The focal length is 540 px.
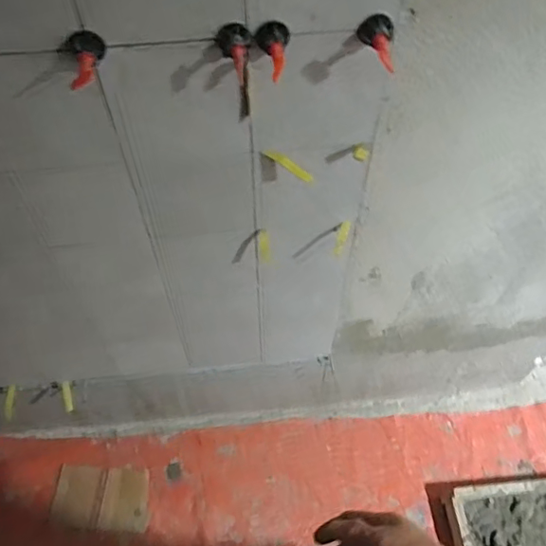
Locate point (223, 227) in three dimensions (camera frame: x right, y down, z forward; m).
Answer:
(-0.071, -0.065, 0.771)

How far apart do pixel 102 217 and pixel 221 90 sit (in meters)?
0.253

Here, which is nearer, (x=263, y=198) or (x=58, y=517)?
(x=263, y=198)

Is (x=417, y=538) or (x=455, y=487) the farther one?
(x=455, y=487)

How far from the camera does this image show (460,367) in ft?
4.524

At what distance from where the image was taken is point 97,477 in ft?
4.586

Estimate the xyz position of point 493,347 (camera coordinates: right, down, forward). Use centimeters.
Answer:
(52.7, 17.8, 129.5)

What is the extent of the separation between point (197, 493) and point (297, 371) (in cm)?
44.9

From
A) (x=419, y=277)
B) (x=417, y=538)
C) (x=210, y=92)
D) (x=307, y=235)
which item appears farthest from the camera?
(x=419, y=277)

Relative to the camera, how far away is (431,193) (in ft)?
2.580

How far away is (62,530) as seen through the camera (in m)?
1.321

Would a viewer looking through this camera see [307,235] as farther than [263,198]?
Yes

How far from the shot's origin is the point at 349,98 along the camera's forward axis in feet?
1.971

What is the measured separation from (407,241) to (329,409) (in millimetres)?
777

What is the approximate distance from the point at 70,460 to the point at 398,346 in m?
0.903

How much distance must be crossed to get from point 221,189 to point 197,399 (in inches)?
31.62

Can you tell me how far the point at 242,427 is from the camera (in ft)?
4.824

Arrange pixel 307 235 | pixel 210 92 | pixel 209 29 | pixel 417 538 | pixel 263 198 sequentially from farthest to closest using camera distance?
pixel 307 235, pixel 263 198, pixel 210 92, pixel 209 29, pixel 417 538

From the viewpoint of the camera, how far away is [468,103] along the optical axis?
658 millimetres

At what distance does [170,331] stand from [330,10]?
657 millimetres

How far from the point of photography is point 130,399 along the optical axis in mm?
1390

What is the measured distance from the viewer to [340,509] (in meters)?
1.362

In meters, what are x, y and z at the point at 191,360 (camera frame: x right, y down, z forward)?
(-0.176, 0.188, 1.161)
